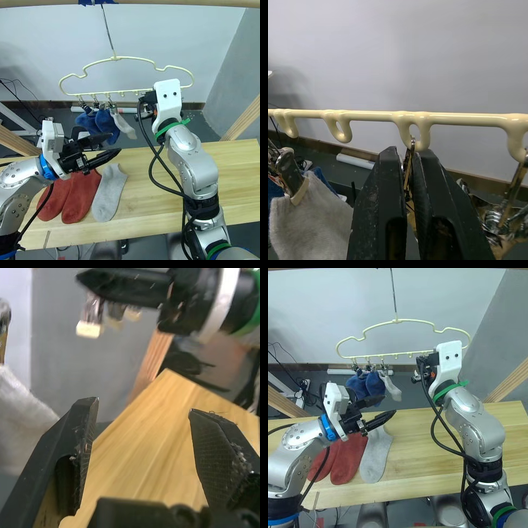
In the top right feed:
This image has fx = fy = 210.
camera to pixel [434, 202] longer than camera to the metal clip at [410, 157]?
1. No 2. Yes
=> 1
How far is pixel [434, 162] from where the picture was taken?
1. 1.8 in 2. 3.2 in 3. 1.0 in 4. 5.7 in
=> 2
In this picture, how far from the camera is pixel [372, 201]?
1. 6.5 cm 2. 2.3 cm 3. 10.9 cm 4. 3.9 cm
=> 1
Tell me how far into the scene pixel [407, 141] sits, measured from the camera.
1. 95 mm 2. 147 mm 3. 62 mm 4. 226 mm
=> 1
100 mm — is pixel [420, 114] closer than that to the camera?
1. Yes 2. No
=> 1
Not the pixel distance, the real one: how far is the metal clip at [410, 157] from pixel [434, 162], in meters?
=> 0.013 m
